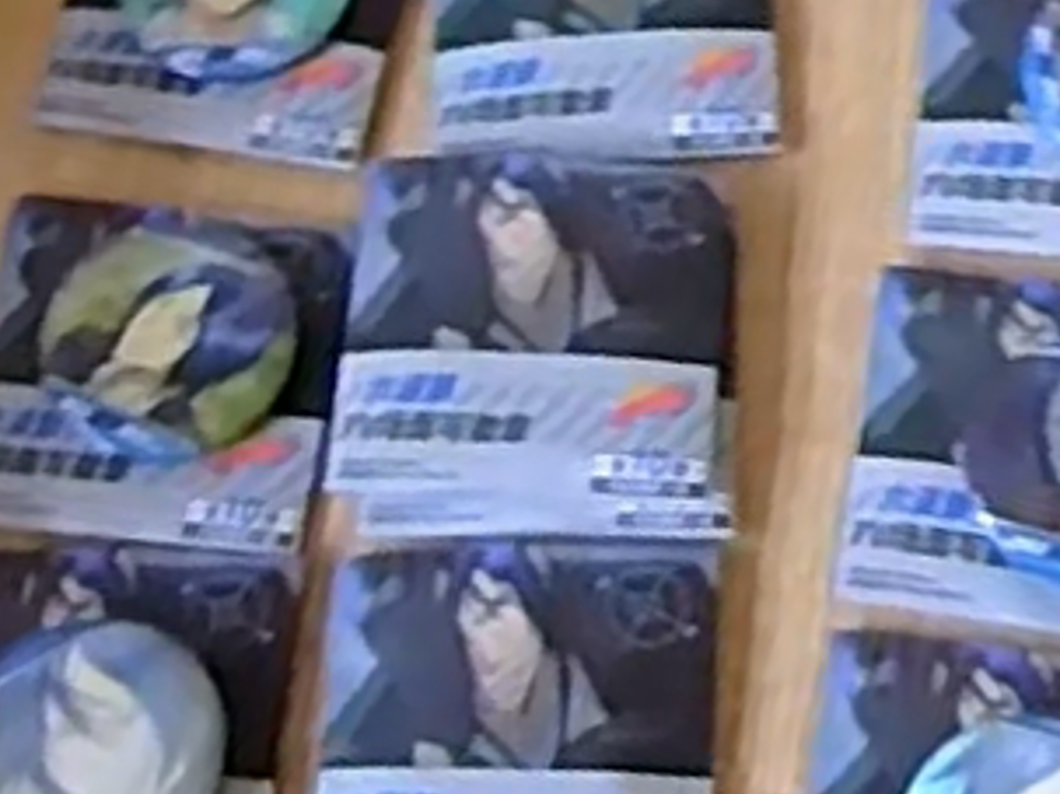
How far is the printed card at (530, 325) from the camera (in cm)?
45.4
